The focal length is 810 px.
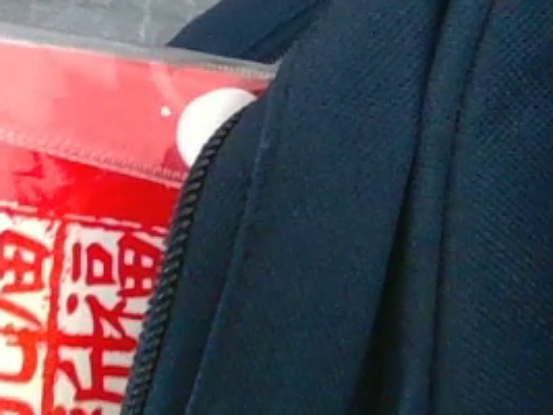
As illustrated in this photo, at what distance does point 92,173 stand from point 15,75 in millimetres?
17

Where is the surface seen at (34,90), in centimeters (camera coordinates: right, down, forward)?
(-3.3, -1.6, 10.8)

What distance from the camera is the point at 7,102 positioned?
0.352 feet

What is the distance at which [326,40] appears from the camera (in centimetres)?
11.0

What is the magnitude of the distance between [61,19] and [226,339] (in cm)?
29.8

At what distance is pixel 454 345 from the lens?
4.24 inches

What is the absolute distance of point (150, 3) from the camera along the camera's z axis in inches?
14.13

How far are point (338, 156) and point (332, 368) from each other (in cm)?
2.7

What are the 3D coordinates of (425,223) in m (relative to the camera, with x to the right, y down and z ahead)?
(0.019, 0.002, 0.107)

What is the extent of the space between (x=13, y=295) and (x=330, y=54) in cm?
5.6

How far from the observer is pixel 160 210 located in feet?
0.371

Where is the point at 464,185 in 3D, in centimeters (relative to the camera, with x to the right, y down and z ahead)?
(2.4, -0.3, 10.8)

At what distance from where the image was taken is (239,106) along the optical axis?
0.112 metres

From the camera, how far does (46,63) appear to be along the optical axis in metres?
0.107

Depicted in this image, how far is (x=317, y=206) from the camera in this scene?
0.105 meters

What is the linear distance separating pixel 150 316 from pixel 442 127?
0.046m

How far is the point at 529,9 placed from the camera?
0.365 feet

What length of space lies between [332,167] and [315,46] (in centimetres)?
1.7
